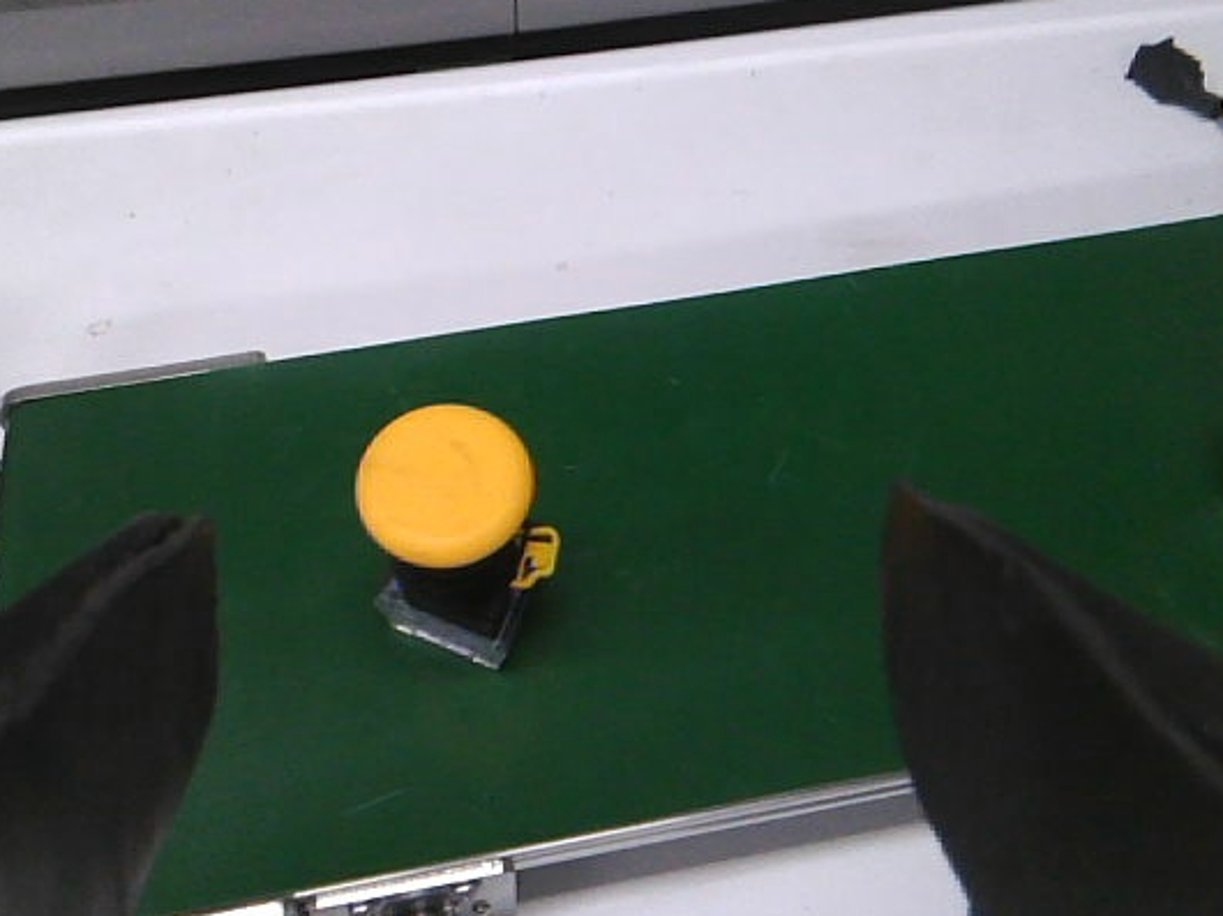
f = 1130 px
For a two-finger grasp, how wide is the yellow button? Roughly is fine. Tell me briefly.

Around 4 centimetres across.

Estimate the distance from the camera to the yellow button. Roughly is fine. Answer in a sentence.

The yellow button sits about 25 centimetres away.

